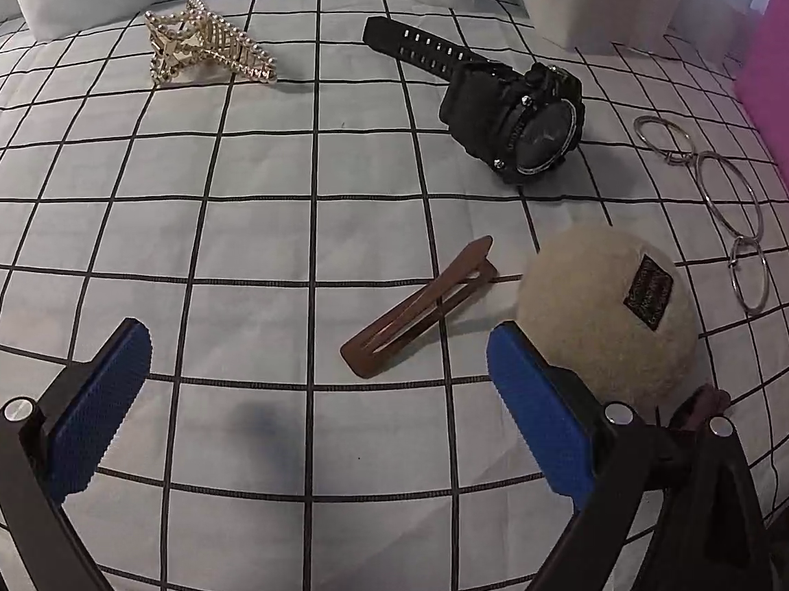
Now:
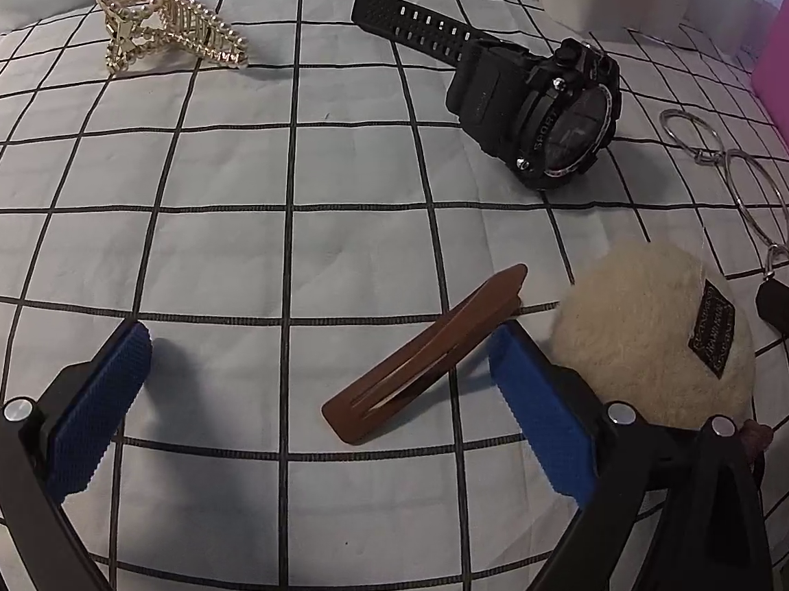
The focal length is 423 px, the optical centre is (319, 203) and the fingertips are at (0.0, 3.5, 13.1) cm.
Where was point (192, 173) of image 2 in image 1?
[233, 170]
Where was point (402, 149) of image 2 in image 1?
[404, 152]
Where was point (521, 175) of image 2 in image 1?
[499, 173]
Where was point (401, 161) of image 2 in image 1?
[403, 161]
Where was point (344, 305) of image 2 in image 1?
[357, 272]
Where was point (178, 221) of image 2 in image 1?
[224, 207]
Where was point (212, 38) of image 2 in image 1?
[244, 55]
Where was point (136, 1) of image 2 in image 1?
[177, 22]
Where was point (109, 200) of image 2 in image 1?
[163, 191]
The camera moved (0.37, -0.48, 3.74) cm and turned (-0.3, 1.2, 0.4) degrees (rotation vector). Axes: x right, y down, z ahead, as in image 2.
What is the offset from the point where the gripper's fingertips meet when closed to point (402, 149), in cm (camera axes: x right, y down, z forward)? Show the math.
Same point in image 1: (404, 152)
Lens distortion: small
Corrected for the turn = (404, 152) rotated by (0.3, -1.2, -0.4) degrees = (395, 149)
Shift in x = 395 - 402 = -7 px, too small to triangulate
Depth by eye ≈ 15.5 cm
Right of the camera = (x - centre x) × depth / focal length = (402 - 319) × 15.5 / 423 = 3.0 cm
Down from the camera = (y - centre y) × depth / focal length = (149 - 203) × 15.5 / 423 = -2.0 cm
Offset = (right, down, depth) - fingertips = (3.0, -2.0, 15.5) - (0.0, 3.5, 13.1) = (3.0, -5.5, 2.4) cm
Between the fingers? no
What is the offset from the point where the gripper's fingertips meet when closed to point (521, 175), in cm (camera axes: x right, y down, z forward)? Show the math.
Same point in image 1: (499, 173)
Lens distortion: significant, but it mostly cancels in the depth
Corrected for the turn = (499, 173) rotated by (0.3, -1.2, -0.4) degrees = (488, 170)
Shift in x = 488 - 521 = -33 px
Pixels from centre = 488 - 319 = 169 px
Depth = (focal length × move right - pixels from centre × move ahead) / shift = (423 × 0.37 - 169 × 3.74) / (-33) = (156.51 - 632.06) / (-33) = -475.55 / (-33) = 14.4 cm
Right of the camera ≈ 7.5 cm
Down from the camera ≈ -1.0 cm
Offset = (right, down, depth) - fingertips = (7.5, -1.0, 14.4) - (0.0, 3.5, 13.1) = (7.5, -4.5, 1.3) cm
Between the fingers? no
